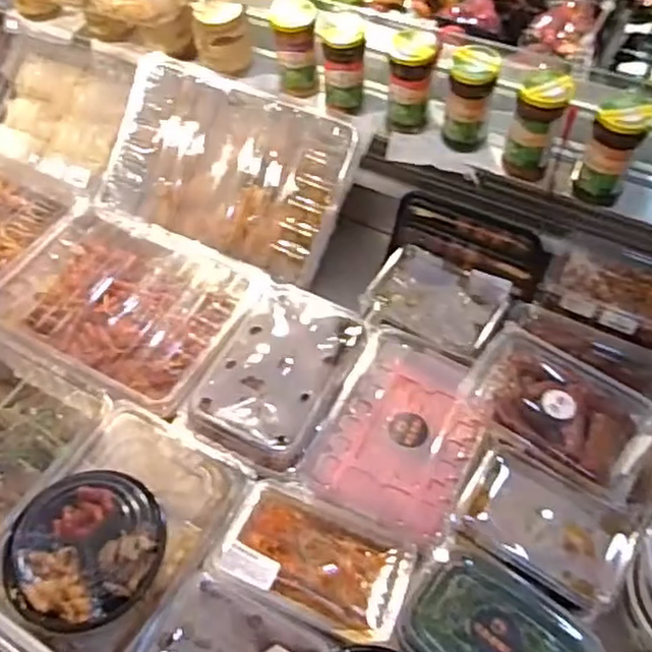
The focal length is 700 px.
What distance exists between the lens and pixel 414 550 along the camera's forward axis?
2.624ft

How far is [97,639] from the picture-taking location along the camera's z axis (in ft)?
2.406

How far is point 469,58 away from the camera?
924 millimetres

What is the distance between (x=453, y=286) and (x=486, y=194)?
0.150 meters

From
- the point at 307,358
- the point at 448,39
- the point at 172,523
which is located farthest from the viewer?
the point at 448,39

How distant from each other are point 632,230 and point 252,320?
0.530 meters

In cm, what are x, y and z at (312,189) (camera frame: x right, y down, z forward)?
(-2.4, -21.5, 109.8)

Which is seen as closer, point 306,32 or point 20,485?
point 20,485

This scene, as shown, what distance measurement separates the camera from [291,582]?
0.783m

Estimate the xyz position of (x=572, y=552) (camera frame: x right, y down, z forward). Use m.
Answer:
(0.255, 0.237, 0.783)

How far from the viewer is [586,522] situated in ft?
2.661

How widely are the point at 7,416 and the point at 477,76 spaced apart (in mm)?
748

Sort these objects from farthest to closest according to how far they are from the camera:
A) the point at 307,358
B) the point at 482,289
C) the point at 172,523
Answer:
1. the point at 482,289
2. the point at 307,358
3. the point at 172,523

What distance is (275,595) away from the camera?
75.2 cm

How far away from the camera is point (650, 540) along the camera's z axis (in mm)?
760

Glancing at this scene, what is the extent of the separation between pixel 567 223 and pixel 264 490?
55.7cm

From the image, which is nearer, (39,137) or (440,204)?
(440,204)

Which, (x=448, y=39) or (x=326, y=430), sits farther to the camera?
(x=448, y=39)

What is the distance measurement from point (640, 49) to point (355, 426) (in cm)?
96.6

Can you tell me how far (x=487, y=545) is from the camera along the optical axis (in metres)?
0.811

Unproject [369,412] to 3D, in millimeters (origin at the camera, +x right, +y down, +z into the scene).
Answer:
(52, 107, 904)

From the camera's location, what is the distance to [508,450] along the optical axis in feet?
2.783

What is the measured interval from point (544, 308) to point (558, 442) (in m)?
0.212
